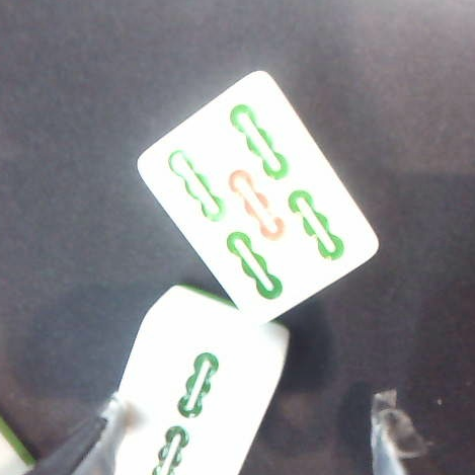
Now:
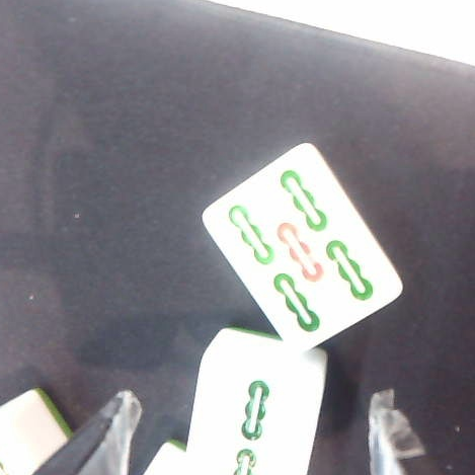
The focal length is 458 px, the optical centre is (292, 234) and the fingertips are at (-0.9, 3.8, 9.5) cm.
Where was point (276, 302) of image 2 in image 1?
[231, 266]
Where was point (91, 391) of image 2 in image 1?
[25, 377]
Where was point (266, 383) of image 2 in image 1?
[216, 356]
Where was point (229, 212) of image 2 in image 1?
[169, 158]
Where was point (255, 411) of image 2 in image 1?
[198, 386]
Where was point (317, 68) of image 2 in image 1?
out of view
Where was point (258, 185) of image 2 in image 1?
[203, 124]
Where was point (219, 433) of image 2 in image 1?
[153, 408]
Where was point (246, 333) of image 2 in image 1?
[196, 293]
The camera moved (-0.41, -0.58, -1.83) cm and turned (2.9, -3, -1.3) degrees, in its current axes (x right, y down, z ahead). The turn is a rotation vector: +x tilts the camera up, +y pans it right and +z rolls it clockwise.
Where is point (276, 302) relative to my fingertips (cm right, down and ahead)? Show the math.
Match in image 1: (231, 266)
Lens distortion: small
Corrected for the turn = (231, 266) rotated by (-2.9, 3, 1.3) degrees = (254, 288)
Disparity in x = 254 - 276 = -22 px
Pixels from centre = 254 - 292 = -38 px
Depth = (focal length * move right - pixels from centre * move ahead) / disparity = (458 * (-0.41) - (-38) * (-1.83)) / (-22) = (-187.78 - 69.54) / (-22) = -257.32 / (-22) = 11.7 cm
Right of the camera = (x - centre x) * depth / focal length = (276 - 292) * 11.7 / 458 = -0.4 cm
Down from the camera = (y - centre y) * depth / focal length = (302 - 234) * 11.7 / 458 = 1.7 cm
From the fingertips = (right, down, depth) - fingertips = (-0.4, 1.7, 11.7) - (-0.9, 3.8, 9.5) = (0.5, -2.1, 2.2) cm
Is that point where the fingertips would close? no
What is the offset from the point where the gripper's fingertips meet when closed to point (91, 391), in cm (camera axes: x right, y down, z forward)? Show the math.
Match in image 1: (25, 377)
Lens distortion: small
Corrected for the turn = (25, 377) rotated by (-2.9, 3, 1.3) degrees = (49, 393)
Disparity in x = 49 - 91 = -42 px
Pixels from centre = 49 - 292 = -243 px
Depth = (focal length * move right - pixels from centre * move ahead) / disparity = (458 * (-0.41) - (-243) * (-1.83)) / (-42) = (-187.78 - 444.69) / (-42) = -632.47 / (-42) = 15.1 cm
Right of the camera = (x - centre x) * depth / focal length = (91 - 292) * 15.1 / 458 = -6.6 cm
Down from the camera = (y - centre y) * depth / focal length = (391 - 234) * 15.1 / 458 = 5.2 cm
From the fingertips = (right, down, depth) - fingertips = (-6.6, 5.2, 15.1) - (-0.9, 3.8, 9.5) = (-5.7, 1.4, 5.6) cm
Is that point where the fingertips would close? no
